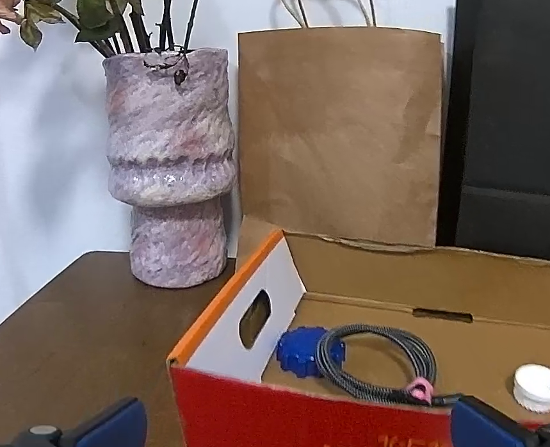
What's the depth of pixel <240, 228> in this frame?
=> Roughly 528 mm from the viewpoint.
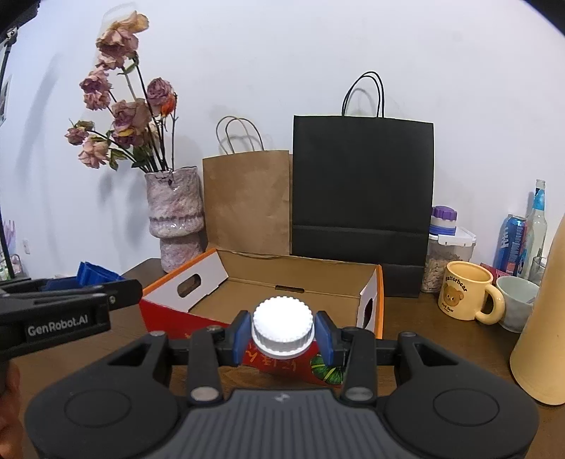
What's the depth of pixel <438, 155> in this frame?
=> Roughly 475 mm from the viewpoint.
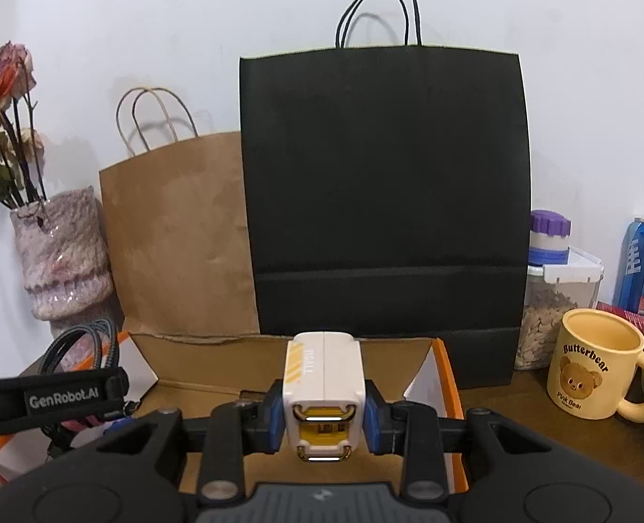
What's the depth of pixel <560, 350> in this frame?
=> Roughly 272 mm from the viewpoint.
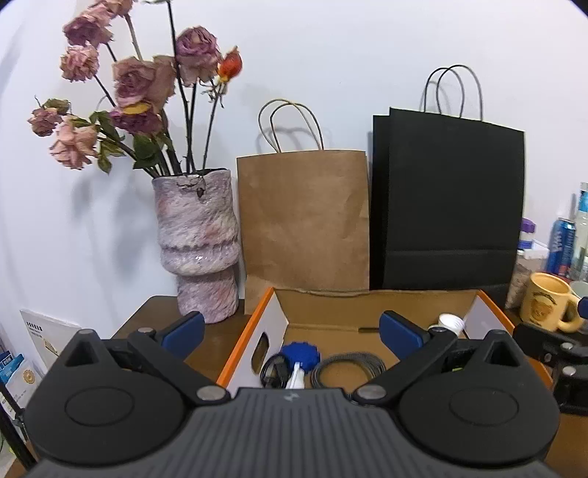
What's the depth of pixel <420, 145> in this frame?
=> Roughly 334 mm from the viewpoint.
